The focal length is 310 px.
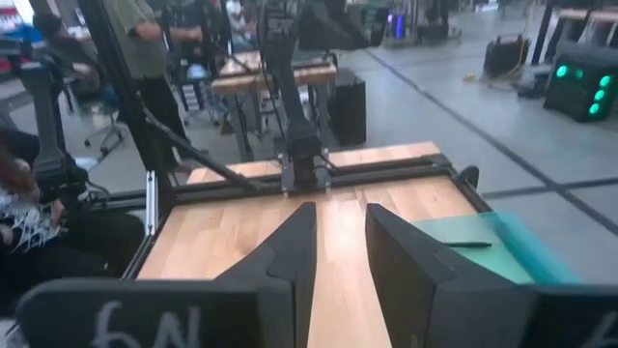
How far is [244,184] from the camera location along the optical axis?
80.6cm

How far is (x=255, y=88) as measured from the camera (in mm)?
1916

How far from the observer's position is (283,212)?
2.451ft

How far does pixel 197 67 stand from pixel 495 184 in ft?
7.157

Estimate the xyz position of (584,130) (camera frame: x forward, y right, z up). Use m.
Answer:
(2.716, 2.434, 0.381)

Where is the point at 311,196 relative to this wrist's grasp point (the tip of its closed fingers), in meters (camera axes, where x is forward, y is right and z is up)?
(0.682, -0.001, -0.037)

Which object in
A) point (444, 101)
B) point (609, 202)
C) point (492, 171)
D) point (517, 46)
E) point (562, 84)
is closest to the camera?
point (609, 202)

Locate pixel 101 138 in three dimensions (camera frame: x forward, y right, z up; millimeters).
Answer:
(3503, -2322, 403)

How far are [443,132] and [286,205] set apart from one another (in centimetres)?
256.5

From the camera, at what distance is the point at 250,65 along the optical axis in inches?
80.89

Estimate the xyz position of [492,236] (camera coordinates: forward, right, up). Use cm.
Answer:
(59.2, 35.4, -11.8)

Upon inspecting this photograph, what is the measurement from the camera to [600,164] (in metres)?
2.245

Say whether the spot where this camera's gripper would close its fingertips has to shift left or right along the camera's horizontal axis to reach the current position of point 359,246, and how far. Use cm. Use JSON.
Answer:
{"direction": "right", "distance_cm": 9.4}

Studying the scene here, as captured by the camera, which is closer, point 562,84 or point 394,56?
point 562,84

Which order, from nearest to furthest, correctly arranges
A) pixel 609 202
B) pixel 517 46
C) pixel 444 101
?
pixel 609 202 → pixel 444 101 → pixel 517 46

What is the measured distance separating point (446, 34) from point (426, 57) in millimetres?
598

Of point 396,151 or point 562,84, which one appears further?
point 562,84

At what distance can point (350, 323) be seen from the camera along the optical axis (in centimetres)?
48.2

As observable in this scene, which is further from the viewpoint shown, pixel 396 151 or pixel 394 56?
pixel 394 56

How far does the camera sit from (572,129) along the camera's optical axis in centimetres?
277.4

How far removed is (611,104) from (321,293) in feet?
12.086

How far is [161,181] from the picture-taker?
77.8 centimetres

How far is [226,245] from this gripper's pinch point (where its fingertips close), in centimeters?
60.1

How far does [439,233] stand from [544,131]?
9.533 feet

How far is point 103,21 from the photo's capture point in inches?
22.77

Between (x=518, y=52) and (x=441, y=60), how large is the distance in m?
1.340

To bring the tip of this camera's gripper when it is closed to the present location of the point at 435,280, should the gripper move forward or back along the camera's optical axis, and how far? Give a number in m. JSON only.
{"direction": "back", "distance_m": 0.049}
